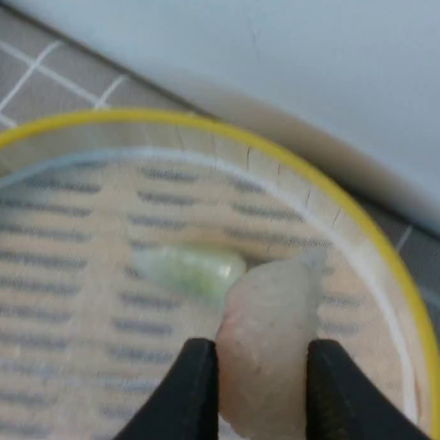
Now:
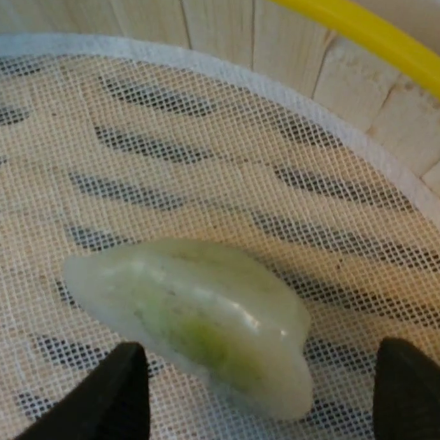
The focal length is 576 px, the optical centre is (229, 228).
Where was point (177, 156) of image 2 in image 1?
[181, 202]
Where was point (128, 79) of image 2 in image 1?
[153, 166]
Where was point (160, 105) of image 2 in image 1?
[170, 178]
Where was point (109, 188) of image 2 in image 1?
[147, 220]
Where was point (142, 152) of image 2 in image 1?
[163, 201]
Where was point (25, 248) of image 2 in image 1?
[107, 253]
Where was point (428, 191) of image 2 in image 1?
[309, 211]
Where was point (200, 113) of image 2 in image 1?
[192, 180]
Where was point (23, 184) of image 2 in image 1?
[103, 221]
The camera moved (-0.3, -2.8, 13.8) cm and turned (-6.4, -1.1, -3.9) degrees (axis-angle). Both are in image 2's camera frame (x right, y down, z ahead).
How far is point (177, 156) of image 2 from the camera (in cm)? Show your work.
Same point in image 1: (181, 202)
Lens distortion: small
With the camera's turn undone = (181, 202) rotated by (6.4, 1.1, 3.9) degrees = (196, 134)
Disparity in y = 134 - 156 = -22 px
Pixels from centre = 134 - 228 = -94 px
Depth = (focal length · move down - pixels from centre · move ahead) / disparity = (576 · (-2.8) - (-94) · 13.8) / (-22) = (-1612.8 - (-1297.2)) / (-22) = -315.6 / (-22) = 14.3 cm
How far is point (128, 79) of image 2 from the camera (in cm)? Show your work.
Same point in image 1: (153, 166)
Lens distortion: small
With the camera's turn undone = (153, 166) rotated by (6.4, 1.1, 3.9) degrees = (170, 95)
Disparity in x = 170 - 128 = 42 px
Pixels from centre = 170 - 229 = -59 px
Depth = (focal length · move right - pixels from centre · move ahead) / disparity = (576 · (-0.3) - (-59) · 13.8) / 42 = (-172.8 - (-814.2)) / 42 = 641.4 / 42 = 15.3 cm
